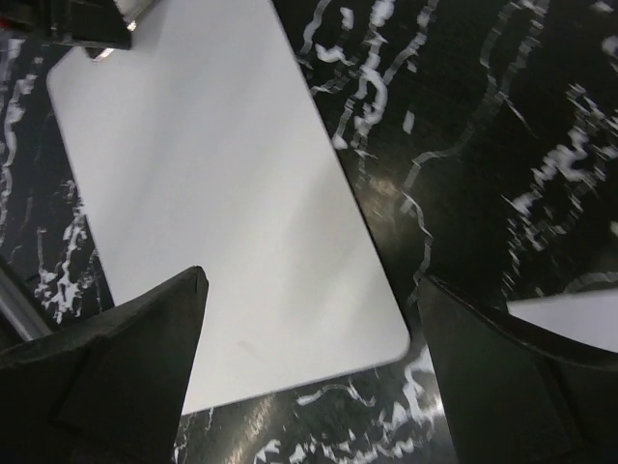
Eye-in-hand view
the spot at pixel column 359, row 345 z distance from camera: 8.3 inches.
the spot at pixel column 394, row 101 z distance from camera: 7.7 inches.
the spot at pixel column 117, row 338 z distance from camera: 3.3 inches.
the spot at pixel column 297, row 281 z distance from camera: 8.9 inches.
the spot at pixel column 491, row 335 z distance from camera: 3.7 inches.
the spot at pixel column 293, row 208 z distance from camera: 8.9 inches.
